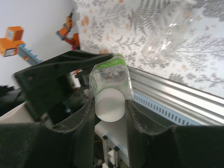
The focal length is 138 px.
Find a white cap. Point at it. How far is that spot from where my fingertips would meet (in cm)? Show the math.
Where the fingertips would meet: pixel (111, 101), depth ≈ 14.9 cm
White cap: pixel (109, 111), depth ≈ 13.9 cm
Forward = object depth - fingertip depth = 13.9 - 14.9 = -1.0 cm
Right of the fingertips ≈ -0.2 cm
Down from the fingertips ≈ 0.9 cm
Straight-line distance = sqrt(forward^2 + right^2 + down^2) = sqrt((-1.0)^2 + (-0.2)^2 + 0.9^2) = 1.4 cm
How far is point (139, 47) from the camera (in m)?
0.429
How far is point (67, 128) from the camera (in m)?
0.070
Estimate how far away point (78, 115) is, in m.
0.093
